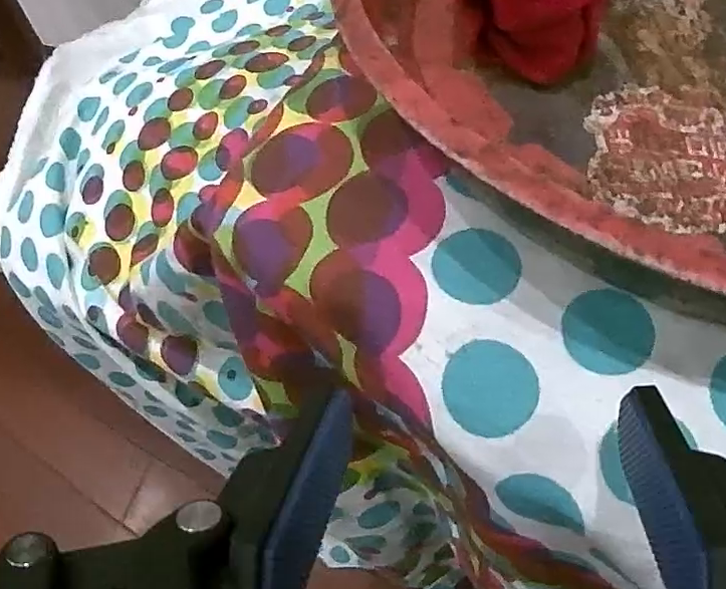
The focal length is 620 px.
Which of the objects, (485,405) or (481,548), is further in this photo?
(481,548)

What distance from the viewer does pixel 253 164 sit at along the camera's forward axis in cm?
19.9

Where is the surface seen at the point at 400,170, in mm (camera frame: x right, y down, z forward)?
(11, -38, 185)

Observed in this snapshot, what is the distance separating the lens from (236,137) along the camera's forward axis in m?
0.346

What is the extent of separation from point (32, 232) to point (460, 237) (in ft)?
1.132

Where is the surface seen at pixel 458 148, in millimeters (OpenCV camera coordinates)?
(21, -33, 134)

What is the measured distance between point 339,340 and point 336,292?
0.016 meters

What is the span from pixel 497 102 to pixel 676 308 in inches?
3.53

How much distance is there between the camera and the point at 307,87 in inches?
8.36

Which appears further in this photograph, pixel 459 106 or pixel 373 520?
pixel 373 520

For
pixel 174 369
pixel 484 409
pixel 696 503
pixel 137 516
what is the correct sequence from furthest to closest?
pixel 137 516
pixel 174 369
pixel 484 409
pixel 696 503

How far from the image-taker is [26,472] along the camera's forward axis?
0.850 m

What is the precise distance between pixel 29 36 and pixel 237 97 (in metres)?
0.716

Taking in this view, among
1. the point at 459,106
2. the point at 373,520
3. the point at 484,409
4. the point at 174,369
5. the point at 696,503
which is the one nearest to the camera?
the point at 696,503

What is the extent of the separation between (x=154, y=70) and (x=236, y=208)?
0.282 meters

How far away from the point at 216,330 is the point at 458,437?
164 millimetres

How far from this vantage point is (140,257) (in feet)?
1.133

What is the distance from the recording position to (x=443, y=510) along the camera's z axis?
27.6cm

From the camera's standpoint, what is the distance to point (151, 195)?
35.9cm

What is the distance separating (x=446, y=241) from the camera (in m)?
0.169

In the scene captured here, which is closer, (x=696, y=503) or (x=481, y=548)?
(x=696, y=503)

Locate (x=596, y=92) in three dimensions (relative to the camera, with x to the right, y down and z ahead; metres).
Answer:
(0.077, -0.067, 0.187)

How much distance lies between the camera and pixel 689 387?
0.134 meters
